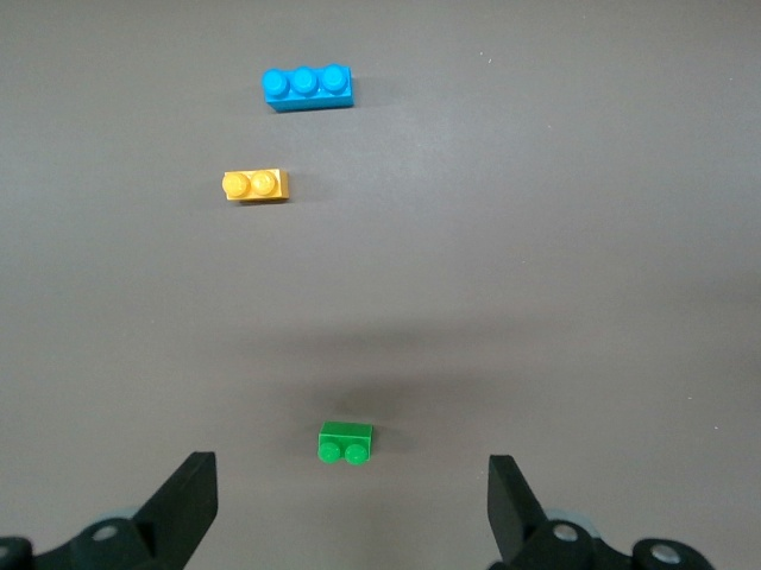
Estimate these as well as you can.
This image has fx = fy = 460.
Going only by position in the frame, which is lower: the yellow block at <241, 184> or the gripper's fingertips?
the gripper's fingertips
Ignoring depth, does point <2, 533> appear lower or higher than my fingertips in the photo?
lower
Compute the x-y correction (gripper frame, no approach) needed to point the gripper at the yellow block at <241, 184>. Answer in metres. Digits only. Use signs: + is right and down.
[-0.146, -0.148]
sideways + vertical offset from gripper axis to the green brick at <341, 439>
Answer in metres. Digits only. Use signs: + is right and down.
[-0.041, 0.152]
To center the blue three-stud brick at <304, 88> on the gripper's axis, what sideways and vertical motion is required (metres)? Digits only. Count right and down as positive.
[-0.074, -0.247]
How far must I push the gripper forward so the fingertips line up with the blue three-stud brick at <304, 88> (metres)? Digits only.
0.346
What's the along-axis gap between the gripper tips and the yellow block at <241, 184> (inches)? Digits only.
13.9
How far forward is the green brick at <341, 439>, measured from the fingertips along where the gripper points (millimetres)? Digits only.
377
